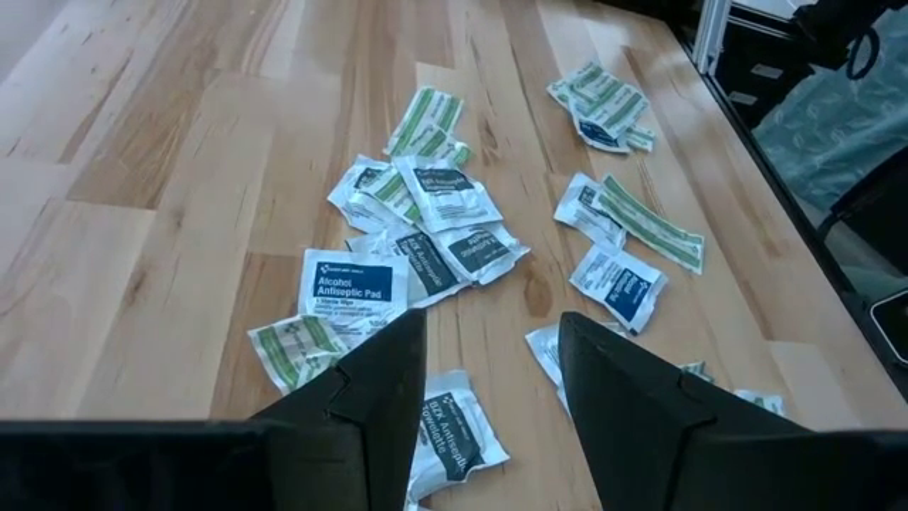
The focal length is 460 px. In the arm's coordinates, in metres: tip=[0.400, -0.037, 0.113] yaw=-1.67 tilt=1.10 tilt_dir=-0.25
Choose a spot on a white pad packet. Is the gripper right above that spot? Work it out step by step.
White pad packet: at (351, 283)
Going straight down, the gripper lands at: (411, 475)
Error right in the picture ≈ -0.037 m
Error up in the picture ≈ 0.084 m
Picture right, in the arm's axes = (cos(yaw), sin(yaw)) = (cos(-1.67), sin(-1.67)) = (-0.099, -0.995)
Picture up, in the arm's axes = (-sin(yaw), cos(yaw)) = (0.995, -0.099)
Move = error right * picture right + error up * picture up = -0.037 * (-0.099, -0.995) + 0.084 * (0.995, -0.099) = (0.087, 0.028) m
Goal = tip + move = (0.400, -0.037) + (0.087, 0.028) = (0.487, -0.009) m
Length of the move = sqrt(0.087^2 + 0.028^2) = 0.091 m
Lined up (within 0.02 m)? 0.091 >= 0.02, so no
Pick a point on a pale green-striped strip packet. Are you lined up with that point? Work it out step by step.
Pale green-striped strip packet: at (298, 345)
Going straight down, the gripper lands at: (411, 475)
Error right in the picture ≈ -0.054 m
Error up in the picture ≈ 0.043 m
Picture right, in the arm's axes = (cos(yaw), sin(yaw)) = (cos(-1.67), sin(-1.67)) = (-0.099, -0.995)
Picture up, in the arm's axes = (-sin(yaw), cos(yaw)) = (0.995, -0.099)
Move = error right * picture right + error up * picture up = -0.054 * (-0.099, -0.995) + 0.043 * (0.995, -0.099) = (0.048, 0.049) m
Goal = tip + move = (0.400, -0.037) + (0.048, 0.049) = (0.448, 0.012) m
Length of the move = sqrt(0.048^2 + 0.049^2) = 0.069 m
Lined up (within 0.02 m)? 0.069 >= 0.02, so no
